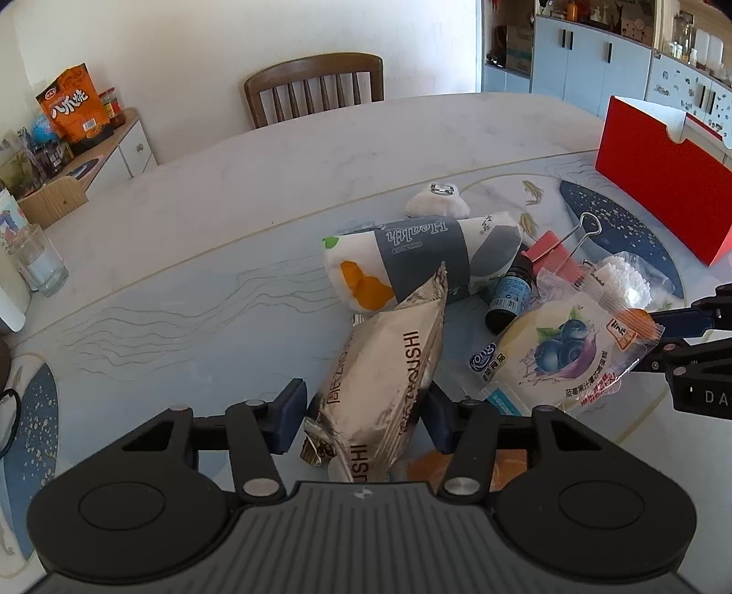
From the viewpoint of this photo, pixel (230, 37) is 752 mm away.
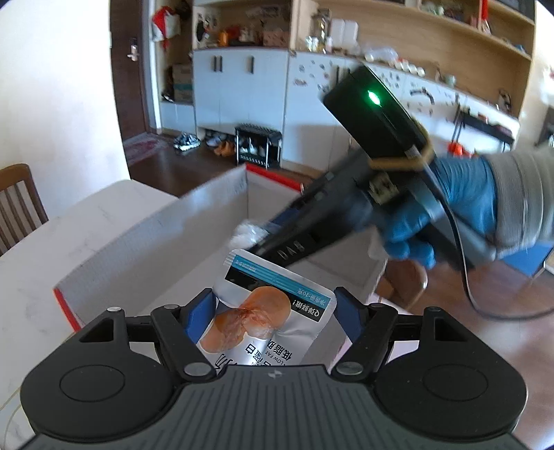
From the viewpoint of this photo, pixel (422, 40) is 1225 mm away.
